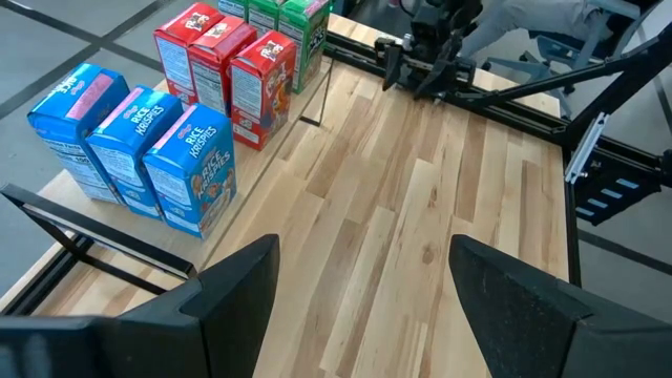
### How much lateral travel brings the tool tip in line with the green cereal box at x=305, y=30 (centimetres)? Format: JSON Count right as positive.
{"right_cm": -5.3}

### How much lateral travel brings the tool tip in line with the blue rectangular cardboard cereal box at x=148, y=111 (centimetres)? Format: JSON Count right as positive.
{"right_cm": -17.3}

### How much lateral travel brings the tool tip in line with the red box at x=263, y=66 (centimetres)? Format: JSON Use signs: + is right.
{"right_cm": -8.8}

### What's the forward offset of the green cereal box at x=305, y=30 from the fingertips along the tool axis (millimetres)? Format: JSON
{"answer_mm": 372}

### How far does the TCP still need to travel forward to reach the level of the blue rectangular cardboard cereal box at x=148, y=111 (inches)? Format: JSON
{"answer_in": 7.8}

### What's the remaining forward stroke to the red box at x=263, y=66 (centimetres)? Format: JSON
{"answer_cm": 27.2}

